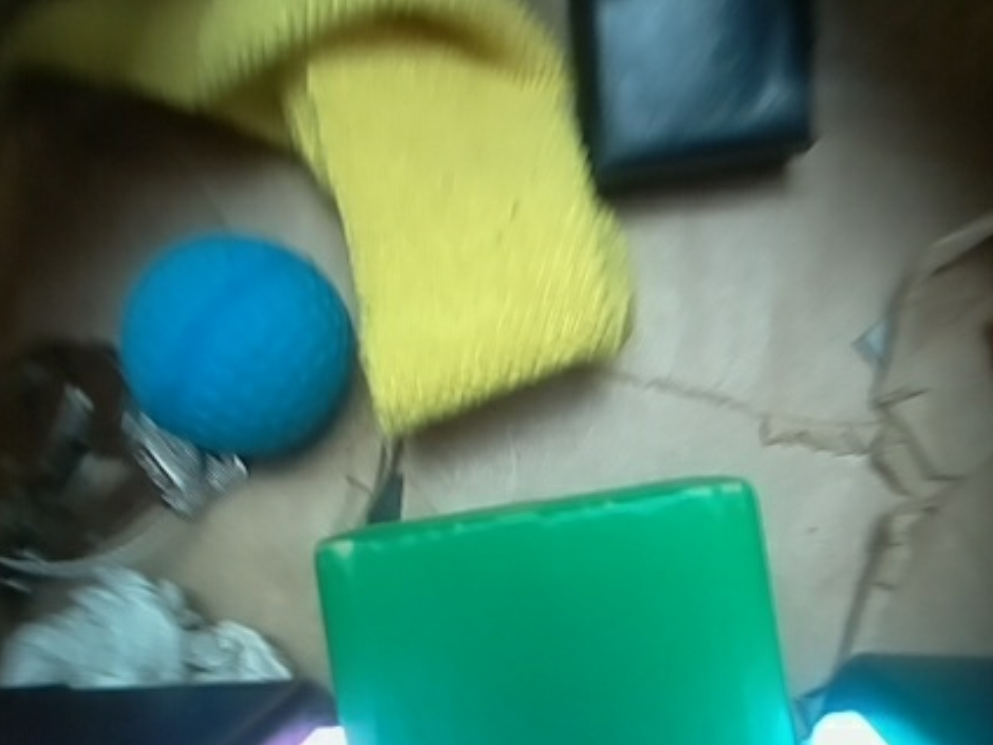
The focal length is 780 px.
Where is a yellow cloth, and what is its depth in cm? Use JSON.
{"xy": [347, 48], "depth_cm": 13.9}
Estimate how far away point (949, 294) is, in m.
0.166
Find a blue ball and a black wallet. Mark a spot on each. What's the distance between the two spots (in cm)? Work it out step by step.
Blue ball: pixel (240, 340), depth: about 12.6 cm
Black wallet: pixel (692, 31), depth: about 14.4 cm
Difference across the image: about 10.0 cm
Depth difference = 14.4 - 12.6 = 1.8 cm
Distance = sqrt(difference across the image^2 + depth difference^2) = sqrt(10.0^2 + 1.8^2) = 10.2 cm
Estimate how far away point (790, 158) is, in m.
0.171
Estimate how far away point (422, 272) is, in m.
0.132
